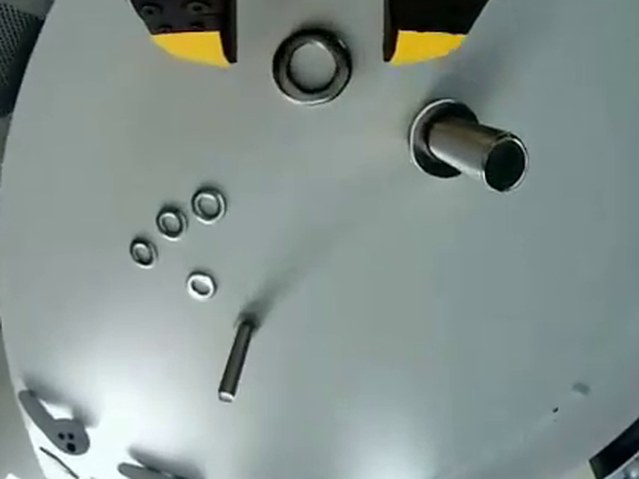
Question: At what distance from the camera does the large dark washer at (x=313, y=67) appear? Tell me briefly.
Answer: Estimated at 130 mm.

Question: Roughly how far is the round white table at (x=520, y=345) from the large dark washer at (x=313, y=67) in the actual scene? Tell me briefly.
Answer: 241 mm or so.

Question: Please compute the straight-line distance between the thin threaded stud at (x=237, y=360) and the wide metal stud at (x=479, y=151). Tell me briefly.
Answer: Approximately 148 mm.

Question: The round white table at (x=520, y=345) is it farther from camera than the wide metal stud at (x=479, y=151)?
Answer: yes

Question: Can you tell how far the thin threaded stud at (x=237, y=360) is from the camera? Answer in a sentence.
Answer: I'd say 159 mm.

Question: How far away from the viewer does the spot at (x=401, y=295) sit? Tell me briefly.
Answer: About 183 mm.

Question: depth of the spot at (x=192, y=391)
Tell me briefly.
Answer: About 234 mm.

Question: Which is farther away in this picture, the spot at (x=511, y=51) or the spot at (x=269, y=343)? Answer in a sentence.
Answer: The farther one is the spot at (x=269, y=343).

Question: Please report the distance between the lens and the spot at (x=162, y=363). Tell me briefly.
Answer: Roughly 220 mm.

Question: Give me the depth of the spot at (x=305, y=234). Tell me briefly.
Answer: Maybe 166 mm.

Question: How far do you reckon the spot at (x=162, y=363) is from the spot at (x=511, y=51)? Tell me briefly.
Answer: Roughly 309 mm.

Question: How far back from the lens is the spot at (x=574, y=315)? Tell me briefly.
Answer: 198 mm from the camera.

